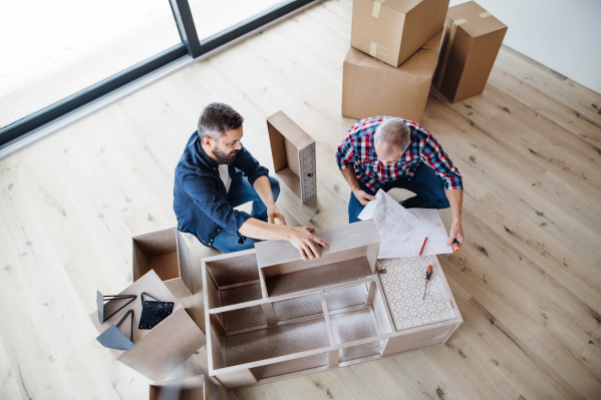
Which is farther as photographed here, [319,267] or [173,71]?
[173,71]

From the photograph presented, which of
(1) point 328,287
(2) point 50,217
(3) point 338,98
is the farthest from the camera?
(3) point 338,98

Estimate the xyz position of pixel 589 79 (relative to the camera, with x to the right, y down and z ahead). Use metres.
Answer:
(2.08, -0.87, 2.68)

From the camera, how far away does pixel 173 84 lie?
9.73ft

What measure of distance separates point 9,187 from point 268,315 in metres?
2.07

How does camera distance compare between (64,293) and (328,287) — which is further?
(64,293)

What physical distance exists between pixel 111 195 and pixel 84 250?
1.27 ft

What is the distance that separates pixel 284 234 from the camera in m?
1.40

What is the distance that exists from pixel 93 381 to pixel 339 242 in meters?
1.44

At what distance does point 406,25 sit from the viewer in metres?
2.03

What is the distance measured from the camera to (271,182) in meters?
2.05

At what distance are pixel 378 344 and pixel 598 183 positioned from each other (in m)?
1.73

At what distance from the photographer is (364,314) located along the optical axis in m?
1.84

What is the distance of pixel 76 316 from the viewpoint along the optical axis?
79.1 inches

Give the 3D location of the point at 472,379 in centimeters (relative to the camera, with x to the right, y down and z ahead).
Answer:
(80, 83, 173)

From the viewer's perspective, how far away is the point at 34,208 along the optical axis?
7.87ft

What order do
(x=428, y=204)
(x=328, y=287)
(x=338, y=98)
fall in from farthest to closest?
(x=338, y=98)
(x=428, y=204)
(x=328, y=287)

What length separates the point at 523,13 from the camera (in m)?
2.74

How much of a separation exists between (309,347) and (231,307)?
0.48m

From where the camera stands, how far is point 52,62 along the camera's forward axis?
2.82 meters

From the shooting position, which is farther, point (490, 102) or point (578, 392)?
point (490, 102)

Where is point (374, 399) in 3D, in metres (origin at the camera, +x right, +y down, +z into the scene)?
(0.34, 0.91, 1.70)

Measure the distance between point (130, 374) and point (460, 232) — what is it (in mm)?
1705
